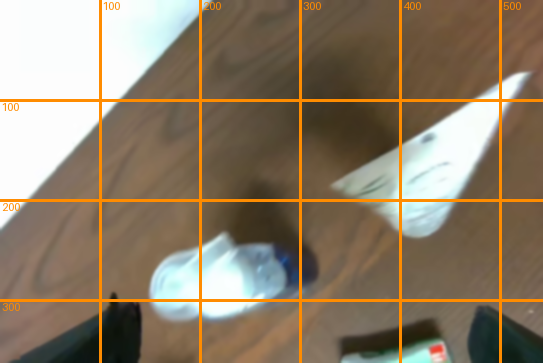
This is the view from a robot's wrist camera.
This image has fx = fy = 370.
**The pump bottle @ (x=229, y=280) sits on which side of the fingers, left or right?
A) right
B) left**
B) left

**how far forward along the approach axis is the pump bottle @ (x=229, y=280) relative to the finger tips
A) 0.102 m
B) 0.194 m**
A) 0.102 m

